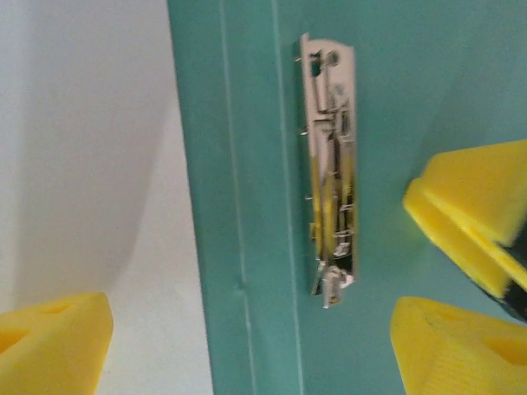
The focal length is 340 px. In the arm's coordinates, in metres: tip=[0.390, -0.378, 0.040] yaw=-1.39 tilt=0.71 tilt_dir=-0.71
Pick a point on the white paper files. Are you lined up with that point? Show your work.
White paper files: at (76, 173)
Going straight down, the gripper lands at: (216, 289)
Offset right in the picture ≈ -0.041 m
Offset up in the picture ≈ 0.038 m
Picture right, in the arm's axes = (cos(yaw), sin(yaw)) = (cos(-1.39), sin(-1.39)) = (0.180, -0.984)
Picture up, in the arm's axes = (-sin(yaw), cos(yaw)) = (0.984, 0.180)
Move = offset right × picture right + offset up × picture up = -0.041 × (0.180, -0.984) + 0.038 × (0.984, 0.180) = (0.030, 0.047) m
Target = tip + move = (0.390, -0.378) + (0.030, 0.047) = (0.420, -0.331) m
Length of the move = √(0.030² + 0.047²) = 0.056 m
Lined up (within 0.02 m)? 0.056 ≥ 0.02, so no
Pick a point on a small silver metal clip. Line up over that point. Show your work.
Small silver metal clip: at (332, 173)
Going straight down, the gripper lands at: (216, 289)
Offset right in the picture ≈ 0.043 m
Offset up in the picture ≈ 0.039 m
Picture right, in the arm's axes = (cos(yaw), sin(yaw)) = (cos(-1.39), sin(-1.39)) = (0.180, -0.984)
Picture up, in the arm's axes = (-sin(yaw), cos(yaw)) = (0.984, 0.180)
Move = offset right × picture right + offset up × picture up = 0.043 × (0.180, -0.984) + 0.039 × (0.984, 0.180) = (0.046, -0.035) m
Target = tip + move = (0.390, -0.378) + (0.046, -0.035) = (0.436, -0.413) m
Length of the move = √(0.046² + (-0.035)²) = 0.058 m
Lined up before the move (within 0.02 m)? 0.058 ≥ 0.02, so no
